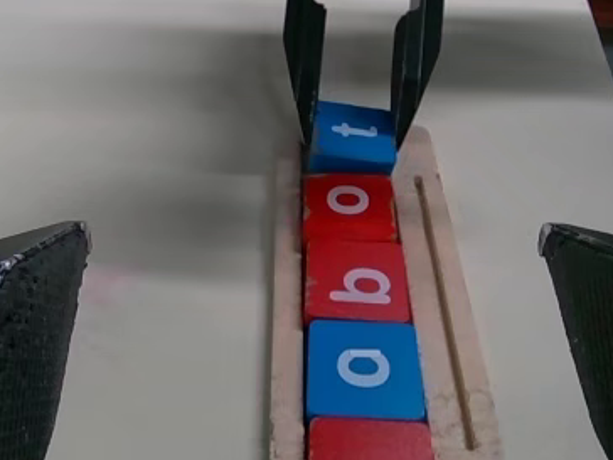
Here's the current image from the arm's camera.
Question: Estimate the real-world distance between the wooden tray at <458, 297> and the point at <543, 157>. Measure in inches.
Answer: about 3.5 in

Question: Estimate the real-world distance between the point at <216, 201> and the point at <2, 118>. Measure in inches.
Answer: about 4.3 in

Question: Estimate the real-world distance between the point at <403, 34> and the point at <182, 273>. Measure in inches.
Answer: about 4.5 in

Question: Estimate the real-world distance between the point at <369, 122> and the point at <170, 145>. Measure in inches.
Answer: about 3.1 in

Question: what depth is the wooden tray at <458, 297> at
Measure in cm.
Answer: about 21.3 cm

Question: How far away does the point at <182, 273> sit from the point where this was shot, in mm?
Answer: about 219 mm

